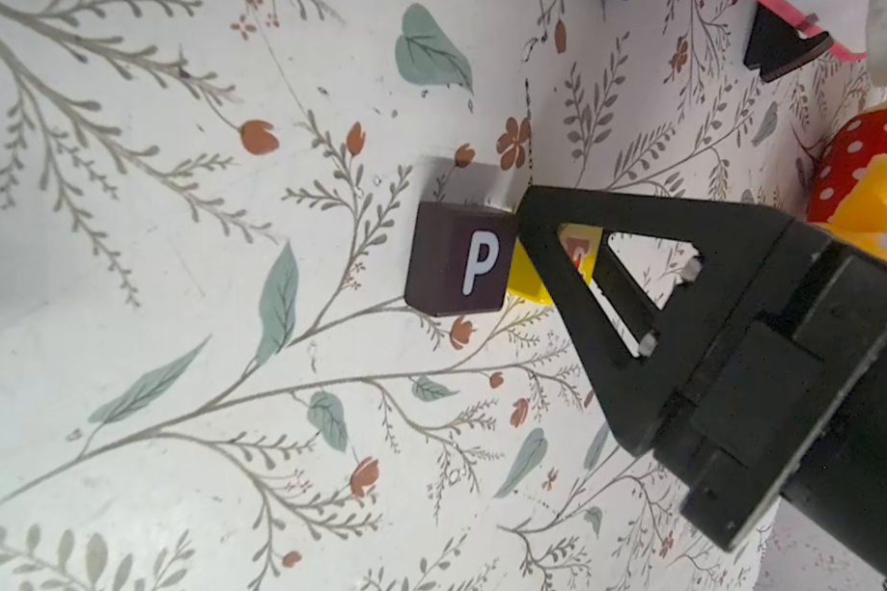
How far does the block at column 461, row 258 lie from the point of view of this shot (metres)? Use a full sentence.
Relative to the camera, the block at column 461, row 258 sits at a depth of 0.183 m.

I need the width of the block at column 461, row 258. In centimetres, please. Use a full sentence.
The width of the block at column 461, row 258 is 3.0 cm.

